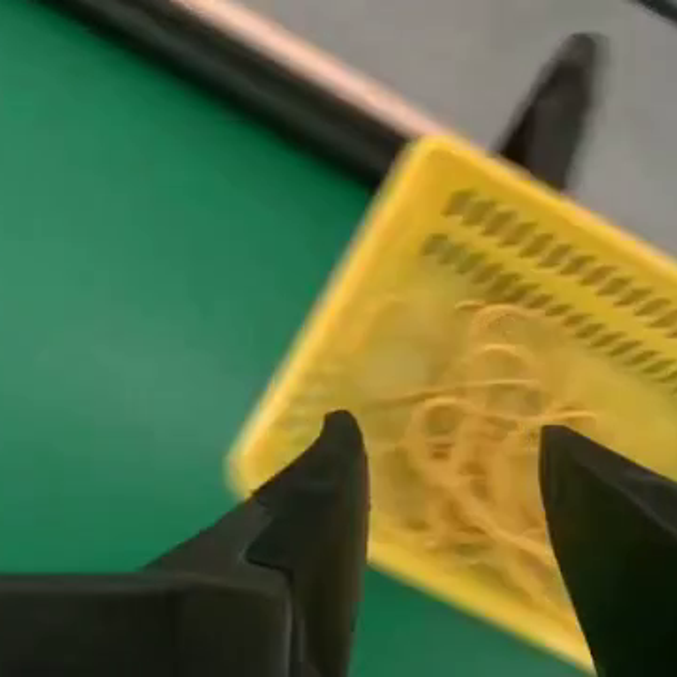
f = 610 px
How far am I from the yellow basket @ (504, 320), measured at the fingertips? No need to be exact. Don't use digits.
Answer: eleven centimetres
